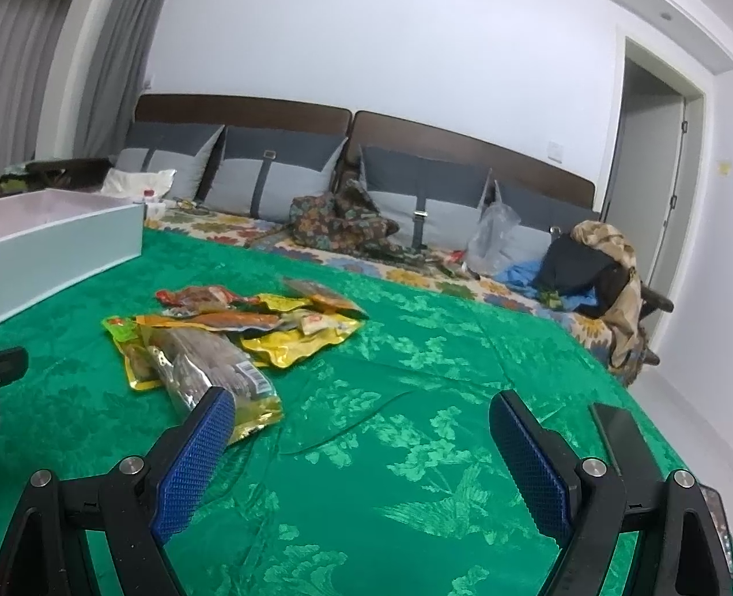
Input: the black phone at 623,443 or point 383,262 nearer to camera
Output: The black phone at 623,443.
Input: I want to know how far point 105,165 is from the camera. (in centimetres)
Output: 148.6 cm.
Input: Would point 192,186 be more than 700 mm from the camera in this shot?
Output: Yes.
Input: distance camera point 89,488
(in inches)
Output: 2.2 in.
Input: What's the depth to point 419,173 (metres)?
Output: 1.443 m.
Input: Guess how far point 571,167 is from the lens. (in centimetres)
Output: 153.8 cm.
